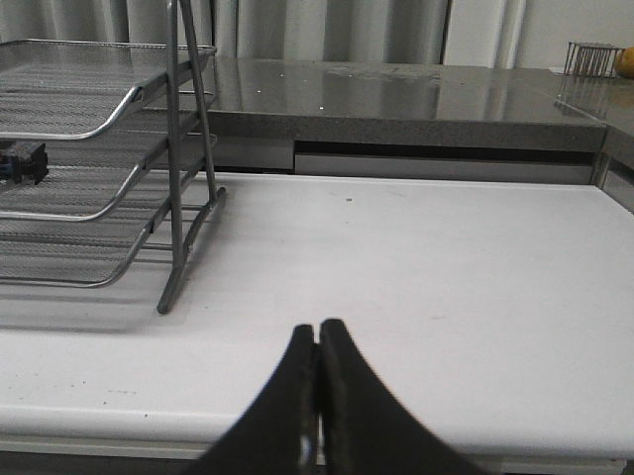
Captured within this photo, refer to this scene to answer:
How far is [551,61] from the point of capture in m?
1.172

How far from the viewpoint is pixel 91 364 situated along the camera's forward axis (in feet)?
1.210

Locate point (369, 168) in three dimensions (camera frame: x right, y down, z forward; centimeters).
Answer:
(7.4, -8.8, 72.8)

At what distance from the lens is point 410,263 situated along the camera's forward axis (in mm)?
511

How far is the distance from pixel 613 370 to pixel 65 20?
1287mm

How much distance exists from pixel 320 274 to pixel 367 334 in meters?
0.102

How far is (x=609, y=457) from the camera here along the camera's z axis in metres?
0.316

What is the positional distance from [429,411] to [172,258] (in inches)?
10.71

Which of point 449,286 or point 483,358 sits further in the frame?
point 449,286

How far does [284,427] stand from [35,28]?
54.83 inches

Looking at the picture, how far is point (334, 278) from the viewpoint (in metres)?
0.483

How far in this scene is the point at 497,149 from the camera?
2.349ft

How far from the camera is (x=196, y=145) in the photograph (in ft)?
1.900

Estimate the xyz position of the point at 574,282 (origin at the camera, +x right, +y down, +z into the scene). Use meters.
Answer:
(0.250, 0.055, 0.483)

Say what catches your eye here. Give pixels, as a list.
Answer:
- rack [108, 108]

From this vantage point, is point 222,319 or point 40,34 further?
point 40,34

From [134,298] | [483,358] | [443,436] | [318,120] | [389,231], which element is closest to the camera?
[443,436]

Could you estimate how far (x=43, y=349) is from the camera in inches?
15.06
